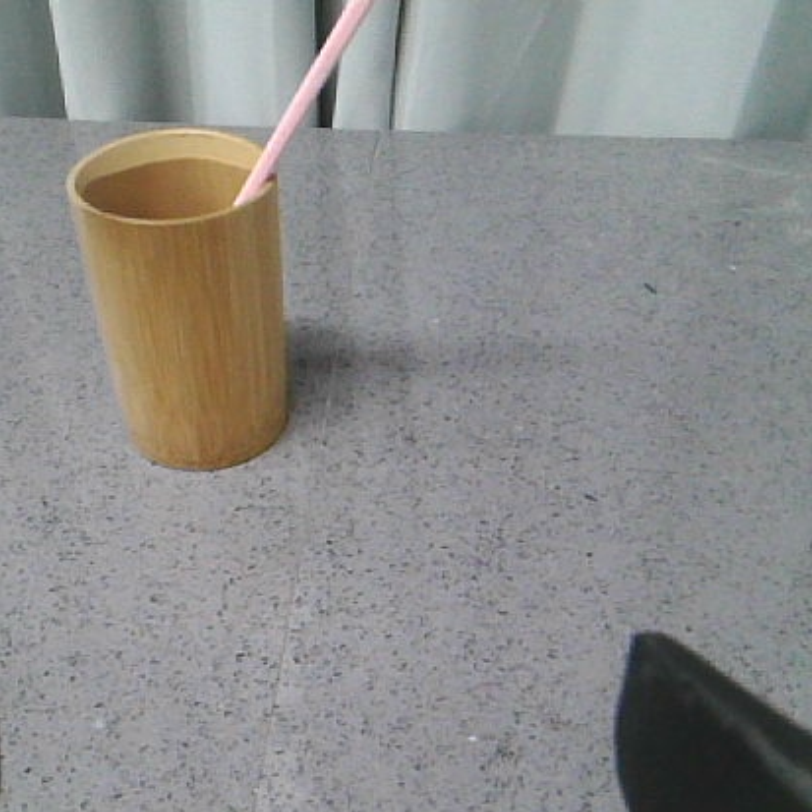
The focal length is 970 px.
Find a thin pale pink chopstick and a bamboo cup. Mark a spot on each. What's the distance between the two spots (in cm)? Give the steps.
Thin pale pink chopstick: at (278, 138), depth ≈ 36.3 cm
Bamboo cup: at (181, 264), depth ≈ 36.3 cm
Difference across the image ≈ 5.9 cm
Depth difference = 36.3 - 36.3 = 0.0 cm
Distance = √(difference across the image² + depth difference²) = √(5.9² + 0.0²) = 5.9 cm
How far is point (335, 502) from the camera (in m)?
0.424
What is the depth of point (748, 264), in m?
0.556
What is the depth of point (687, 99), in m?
0.671
